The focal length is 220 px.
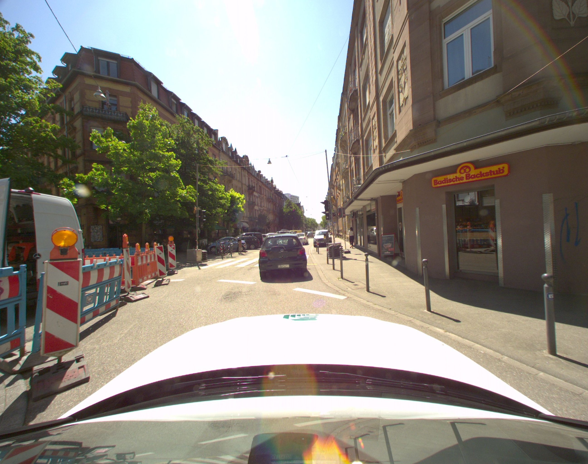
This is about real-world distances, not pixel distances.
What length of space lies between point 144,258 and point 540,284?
11.1 m

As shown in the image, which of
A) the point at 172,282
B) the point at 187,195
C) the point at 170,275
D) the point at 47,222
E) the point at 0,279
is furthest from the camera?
the point at 187,195

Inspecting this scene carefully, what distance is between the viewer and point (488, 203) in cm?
531

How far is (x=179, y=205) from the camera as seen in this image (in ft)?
55.3

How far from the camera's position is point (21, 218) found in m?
3.87

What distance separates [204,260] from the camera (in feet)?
46.3

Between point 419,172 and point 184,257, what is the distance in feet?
53.8

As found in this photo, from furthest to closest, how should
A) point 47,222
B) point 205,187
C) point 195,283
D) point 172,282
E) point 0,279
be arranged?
1. point 205,187
2. point 172,282
3. point 195,283
4. point 47,222
5. point 0,279

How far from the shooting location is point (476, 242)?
5501 millimetres

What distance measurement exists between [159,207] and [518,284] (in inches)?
622

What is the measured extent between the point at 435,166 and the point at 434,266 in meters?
2.74

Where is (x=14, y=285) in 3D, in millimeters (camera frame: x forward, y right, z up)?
(2541, -3273, -621)

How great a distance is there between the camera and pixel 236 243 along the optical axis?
19354 millimetres

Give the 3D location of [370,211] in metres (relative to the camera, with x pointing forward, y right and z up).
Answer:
(11.36, 3.74, 1.01)

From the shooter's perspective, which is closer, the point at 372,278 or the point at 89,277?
the point at 89,277

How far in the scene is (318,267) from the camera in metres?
9.27

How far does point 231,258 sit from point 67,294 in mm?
13330

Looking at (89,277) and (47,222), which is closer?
(89,277)

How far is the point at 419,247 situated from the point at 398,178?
224 cm

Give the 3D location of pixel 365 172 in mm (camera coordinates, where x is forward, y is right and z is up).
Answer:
(6738, 2059, 1747)

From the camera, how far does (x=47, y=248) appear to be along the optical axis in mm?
5408

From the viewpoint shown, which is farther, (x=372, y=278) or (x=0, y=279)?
(x=372, y=278)

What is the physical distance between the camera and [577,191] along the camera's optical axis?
988 cm
